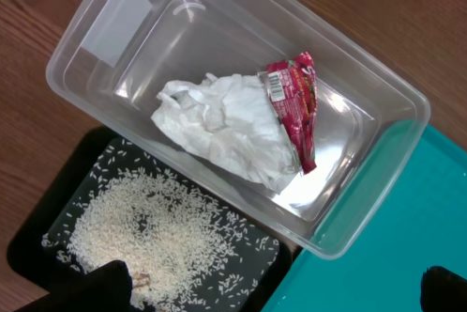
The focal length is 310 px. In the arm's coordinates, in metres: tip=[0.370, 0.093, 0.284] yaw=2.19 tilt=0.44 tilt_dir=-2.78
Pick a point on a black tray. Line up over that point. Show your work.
Black tray: at (34, 262)
Where the gripper would land: (250, 189)
Offset right in the image ≈ -0.254 m
Offset up in the image ≈ -0.087 m
Image right, in the arm's axes = (cos(yaw), sin(yaw)) = (cos(2.19), sin(2.19)) = (-0.580, 0.814)
Image up, in the arm's axes = (-sin(yaw), cos(yaw)) = (-0.814, -0.580)
Move = offset right × image right + offset up × image up = -0.254 × (-0.580, 0.814) + (-0.087) × (-0.814, -0.580) = (0.218, -0.156) m
Goal = tip + move = (0.370, 0.093) + (0.218, -0.156) = (0.588, -0.063) m
Length of the move = √(0.218² + (-0.156)²) = 0.268 m
Lined up before moving (within 0.02 m)? 0.268 ≥ 0.02, so no
